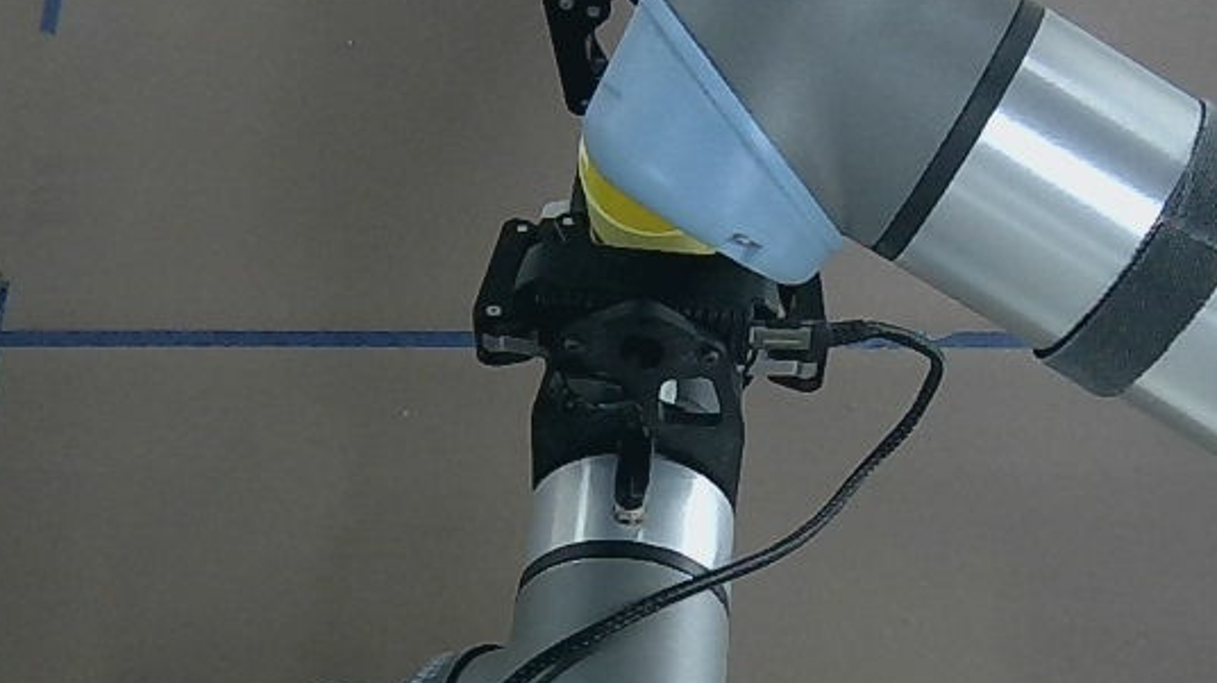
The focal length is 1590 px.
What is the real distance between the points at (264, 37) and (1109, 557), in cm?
59.5
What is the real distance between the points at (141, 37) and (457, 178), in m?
0.221
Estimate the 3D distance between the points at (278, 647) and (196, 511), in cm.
9.2
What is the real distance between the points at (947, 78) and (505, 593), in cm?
51.7
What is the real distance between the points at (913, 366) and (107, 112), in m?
0.503
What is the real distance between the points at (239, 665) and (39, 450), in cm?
17.1
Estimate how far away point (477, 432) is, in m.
0.878
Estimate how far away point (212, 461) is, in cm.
86.9
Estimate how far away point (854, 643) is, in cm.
83.3
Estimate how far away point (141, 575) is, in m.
0.849
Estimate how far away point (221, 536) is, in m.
0.854
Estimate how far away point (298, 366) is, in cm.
89.2
